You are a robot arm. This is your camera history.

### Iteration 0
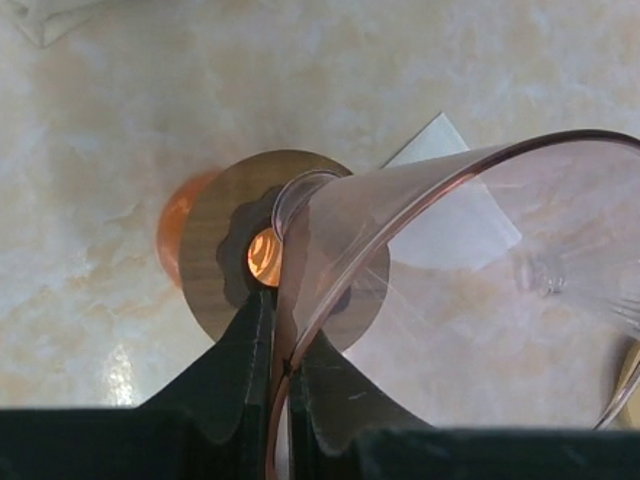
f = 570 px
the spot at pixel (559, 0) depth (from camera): 48cm
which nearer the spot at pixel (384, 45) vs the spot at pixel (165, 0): the spot at pixel (165, 0)

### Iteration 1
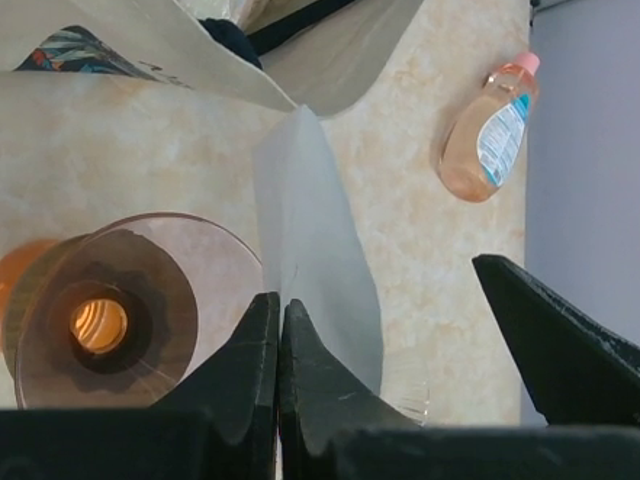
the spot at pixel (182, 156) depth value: 46cm
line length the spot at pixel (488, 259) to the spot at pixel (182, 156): 32cm

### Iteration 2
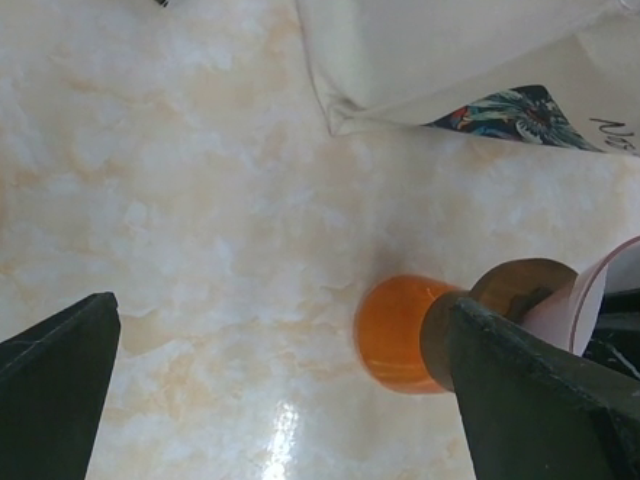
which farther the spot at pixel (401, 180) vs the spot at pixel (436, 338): the spot at pixel (401, 180)
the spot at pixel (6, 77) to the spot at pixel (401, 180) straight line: 30cm
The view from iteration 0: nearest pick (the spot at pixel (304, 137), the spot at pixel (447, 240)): the spot at pixel (447, 240)
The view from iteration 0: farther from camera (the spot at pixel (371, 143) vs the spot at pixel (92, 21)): the spot at pixel (371, 143)
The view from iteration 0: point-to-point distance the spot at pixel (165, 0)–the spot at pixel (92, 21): 5cm
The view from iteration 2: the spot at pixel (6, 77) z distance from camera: 35cm
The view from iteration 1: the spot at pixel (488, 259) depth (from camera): 20cm
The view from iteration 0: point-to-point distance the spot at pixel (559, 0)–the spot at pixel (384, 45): 16cm
